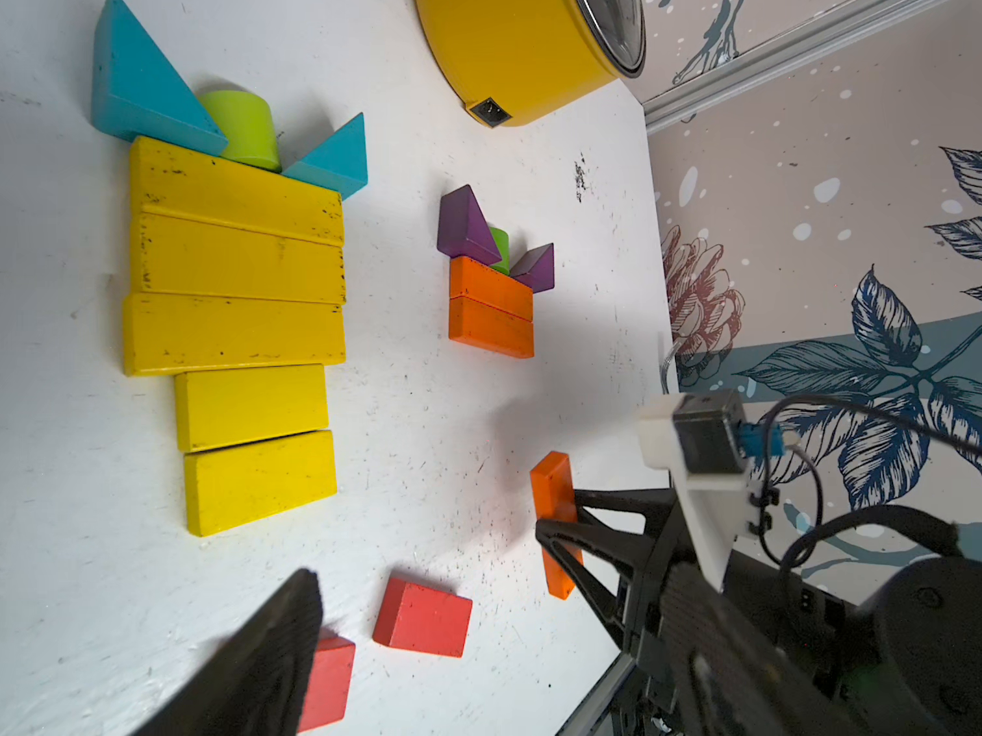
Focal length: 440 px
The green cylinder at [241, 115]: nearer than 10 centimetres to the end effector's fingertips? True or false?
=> false
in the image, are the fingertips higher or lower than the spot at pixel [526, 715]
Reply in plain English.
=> The fingertips are higher in the image.
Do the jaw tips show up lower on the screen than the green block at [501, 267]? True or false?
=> True.
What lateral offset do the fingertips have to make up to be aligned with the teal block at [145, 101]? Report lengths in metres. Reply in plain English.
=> For the fingers to line up with the teal block at [145, 101], the hand should shift 0.130 metres to the left.
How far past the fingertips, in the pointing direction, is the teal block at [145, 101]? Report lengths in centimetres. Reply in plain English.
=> Ignoring sideways offset, the teal block at [145, 101] is ahead of the fingertips along the tool axis by 12.2 centimetres.
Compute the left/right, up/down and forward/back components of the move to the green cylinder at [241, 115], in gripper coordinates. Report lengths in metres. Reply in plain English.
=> The fingertips will meet the green cylinder at [241, 115] after a gripper-frame move of 0.117 metres to the left, 0.083 metres up and 0.164 metres forward.
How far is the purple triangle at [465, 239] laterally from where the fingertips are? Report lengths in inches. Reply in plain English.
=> To line the gripper up with the purple triangle at [465, 239], it needs to move 0.7 inches to the left.
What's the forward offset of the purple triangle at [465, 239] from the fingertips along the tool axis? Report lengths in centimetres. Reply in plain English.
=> In the pointing direction, the distance still to close between the jaws and the purple triangle at [465, 239] is 23.6 centimetres.
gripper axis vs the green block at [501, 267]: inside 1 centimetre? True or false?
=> false
